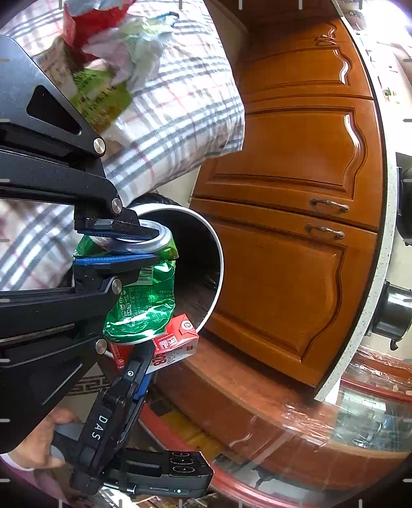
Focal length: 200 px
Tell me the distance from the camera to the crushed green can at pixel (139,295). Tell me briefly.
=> That's 11.9 cm.
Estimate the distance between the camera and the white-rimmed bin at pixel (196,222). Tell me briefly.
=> Approximately 23.1 cm.
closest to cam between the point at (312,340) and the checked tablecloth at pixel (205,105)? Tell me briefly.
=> The checked tablecloth at pixel (205,105), it seems.
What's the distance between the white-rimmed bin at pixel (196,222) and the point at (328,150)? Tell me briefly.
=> That's roughly 48.4 cm.
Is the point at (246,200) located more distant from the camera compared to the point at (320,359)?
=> Yes
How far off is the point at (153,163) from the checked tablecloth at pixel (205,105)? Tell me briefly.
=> ~10.9 cm
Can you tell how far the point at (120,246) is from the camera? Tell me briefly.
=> The camera is 9.9 cm from the point at (120,246).
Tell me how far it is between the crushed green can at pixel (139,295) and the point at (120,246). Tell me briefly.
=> 3.7 cm or so.
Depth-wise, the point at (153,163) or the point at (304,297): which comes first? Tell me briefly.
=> The point at (153,163), by the look of it.
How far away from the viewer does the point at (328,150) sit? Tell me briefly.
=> Its depth is about 43.0 cm.
